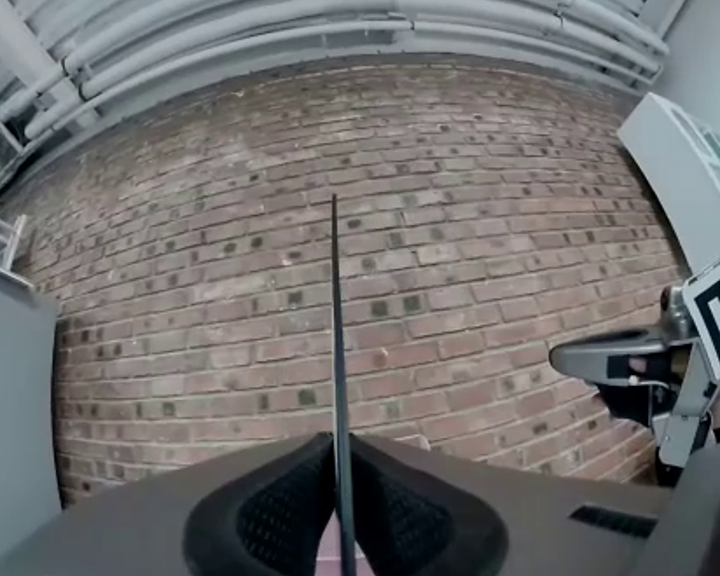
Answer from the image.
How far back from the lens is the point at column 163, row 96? Depth: 97.9 centimetres.
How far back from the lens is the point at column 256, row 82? Depth: 96.4 centimetres.
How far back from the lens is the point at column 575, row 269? Depth: 67.5 centimetres.
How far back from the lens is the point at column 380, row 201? Depth: 72.6 centimetres.
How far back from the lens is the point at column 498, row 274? Depth: 66.0 centimetres.
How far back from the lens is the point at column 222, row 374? Depth: 55.9 centimetres.
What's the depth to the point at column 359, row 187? It's roughly 74.2 centimetres from the lens.
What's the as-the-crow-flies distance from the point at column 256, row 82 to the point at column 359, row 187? Close to 80.6 centimetres.
